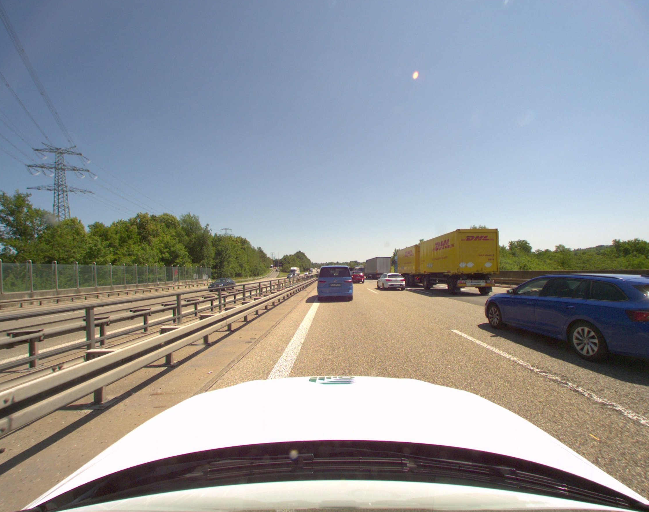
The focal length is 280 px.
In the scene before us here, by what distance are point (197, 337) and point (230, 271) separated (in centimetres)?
7528

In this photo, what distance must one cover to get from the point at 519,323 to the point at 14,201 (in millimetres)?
61616

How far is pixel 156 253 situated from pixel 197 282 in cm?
874

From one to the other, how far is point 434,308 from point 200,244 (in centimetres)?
5463

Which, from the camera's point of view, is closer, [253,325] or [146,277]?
[253,325]

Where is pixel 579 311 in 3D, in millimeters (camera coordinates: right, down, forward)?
(4385, 947, 4728)

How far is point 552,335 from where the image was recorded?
5.36 metres

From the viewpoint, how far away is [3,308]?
803 inches

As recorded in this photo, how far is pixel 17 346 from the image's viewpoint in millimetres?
4614

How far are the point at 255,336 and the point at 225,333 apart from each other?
2.76ft

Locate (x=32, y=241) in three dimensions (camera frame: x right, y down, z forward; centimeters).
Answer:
(-4467, -212, 4365)

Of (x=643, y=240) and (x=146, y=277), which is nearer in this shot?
(x=146, y=277)

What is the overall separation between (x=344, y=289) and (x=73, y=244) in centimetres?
5187

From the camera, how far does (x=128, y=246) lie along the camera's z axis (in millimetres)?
50817

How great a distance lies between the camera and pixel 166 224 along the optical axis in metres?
73.3

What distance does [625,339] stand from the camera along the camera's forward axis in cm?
400

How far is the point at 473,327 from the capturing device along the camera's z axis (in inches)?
295

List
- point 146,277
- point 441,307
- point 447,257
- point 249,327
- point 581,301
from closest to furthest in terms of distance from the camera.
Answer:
point 581,301 < point 249,327 < point 441,307 < point 447,257 < point 146,277

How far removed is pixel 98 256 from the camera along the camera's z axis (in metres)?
39.7

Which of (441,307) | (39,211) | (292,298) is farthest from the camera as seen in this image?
(39,211)

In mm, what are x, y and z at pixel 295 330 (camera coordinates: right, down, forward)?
(-785, 1979, 7461)

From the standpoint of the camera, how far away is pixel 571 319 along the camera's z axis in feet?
16.1

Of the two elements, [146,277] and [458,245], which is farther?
[146,277]
